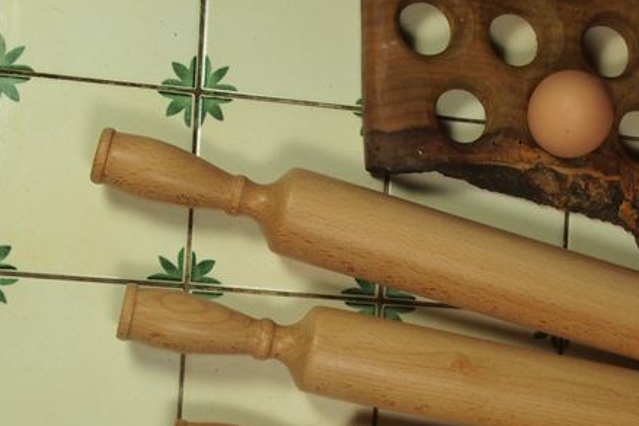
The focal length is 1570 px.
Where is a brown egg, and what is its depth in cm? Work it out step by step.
Pixel: (569, 114)
Edge pixels: (540, 146), (600, 80)
Span in pixels = √((600 - 540)² + (146 - 80)²) = 89 px
True span ≈ 4.5 cm
Depth = focal length · true span / span in pixels = 1570 · 4.5 / 89 = 79.4 cm
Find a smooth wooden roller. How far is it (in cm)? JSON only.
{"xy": [555, 396], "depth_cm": 78.0}
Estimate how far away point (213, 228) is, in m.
0.831
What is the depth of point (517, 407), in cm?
77.6
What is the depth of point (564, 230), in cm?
87.1
